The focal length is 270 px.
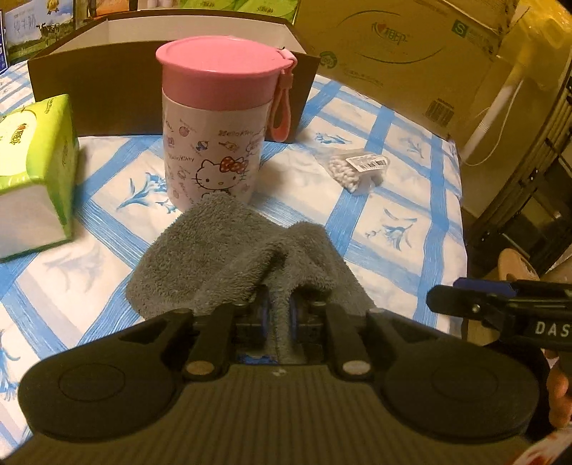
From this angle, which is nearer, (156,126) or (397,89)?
(156,126)

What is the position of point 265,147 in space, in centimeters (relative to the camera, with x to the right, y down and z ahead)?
(-1.6, -9.4, 30.7)

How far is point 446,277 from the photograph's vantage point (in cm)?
25.2

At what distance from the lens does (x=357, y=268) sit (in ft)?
0.77

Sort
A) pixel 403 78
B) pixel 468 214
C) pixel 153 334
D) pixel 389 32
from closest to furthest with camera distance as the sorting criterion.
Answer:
pixel 153 334 < pixel 389 32 < pixel 403 78 < pixel 468 214

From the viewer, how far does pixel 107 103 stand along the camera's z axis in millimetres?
228

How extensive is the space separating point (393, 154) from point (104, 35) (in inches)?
21.38

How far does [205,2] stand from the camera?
0.41m

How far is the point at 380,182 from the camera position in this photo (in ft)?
1.05

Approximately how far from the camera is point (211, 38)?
0.548 ft

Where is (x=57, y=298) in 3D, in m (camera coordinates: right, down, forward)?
(-0.175, 0.057, 0.150)

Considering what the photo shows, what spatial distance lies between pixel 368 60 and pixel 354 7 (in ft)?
0.39

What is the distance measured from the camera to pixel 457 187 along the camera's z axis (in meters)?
0.37

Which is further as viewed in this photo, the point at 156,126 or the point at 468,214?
the point at 468,214

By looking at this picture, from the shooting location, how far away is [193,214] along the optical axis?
16.4cm

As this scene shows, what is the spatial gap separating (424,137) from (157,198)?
469mm

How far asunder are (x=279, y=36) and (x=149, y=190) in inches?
14.30
